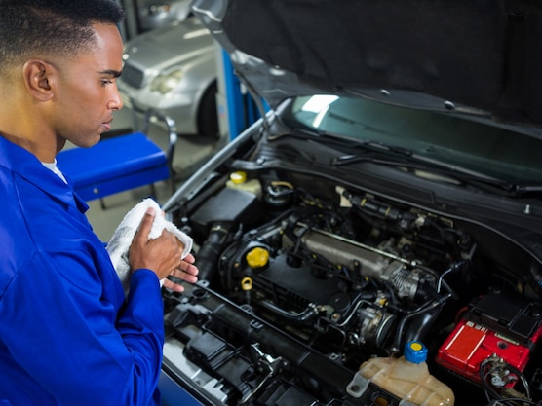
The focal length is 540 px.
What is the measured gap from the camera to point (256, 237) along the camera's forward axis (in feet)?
7.91

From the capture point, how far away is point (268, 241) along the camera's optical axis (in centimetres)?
242

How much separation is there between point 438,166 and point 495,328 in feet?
2.42

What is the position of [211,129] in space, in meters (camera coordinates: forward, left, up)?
(5.31, 0.59, 0.72)

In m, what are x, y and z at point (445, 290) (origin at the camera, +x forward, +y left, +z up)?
(2.01, -0.65, -0.33)

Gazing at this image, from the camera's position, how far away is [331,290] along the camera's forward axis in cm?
210

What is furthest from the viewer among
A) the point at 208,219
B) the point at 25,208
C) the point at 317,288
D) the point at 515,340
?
the point at 208,219

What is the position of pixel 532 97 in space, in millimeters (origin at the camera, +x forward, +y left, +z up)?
(1738, -841, 338)

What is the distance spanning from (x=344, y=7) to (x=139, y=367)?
1398 millimetres

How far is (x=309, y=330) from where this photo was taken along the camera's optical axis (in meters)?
2.09

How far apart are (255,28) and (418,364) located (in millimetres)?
1466

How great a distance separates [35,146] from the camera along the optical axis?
1217 millimetres

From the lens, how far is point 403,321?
74.0 inches

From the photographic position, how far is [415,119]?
2496mm

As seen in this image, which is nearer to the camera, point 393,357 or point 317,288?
point 393,357

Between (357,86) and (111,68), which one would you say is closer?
(111,68)

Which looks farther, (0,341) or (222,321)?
(222,321)

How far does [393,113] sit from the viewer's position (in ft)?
8.41

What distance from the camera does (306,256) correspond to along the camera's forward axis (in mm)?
2255

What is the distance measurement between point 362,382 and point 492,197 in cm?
92

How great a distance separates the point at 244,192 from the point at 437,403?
4.52ft

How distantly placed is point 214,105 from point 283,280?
334cm

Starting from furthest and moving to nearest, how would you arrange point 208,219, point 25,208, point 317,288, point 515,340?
point 208,219 → point 317,288 → point 515,340 → point 25,208
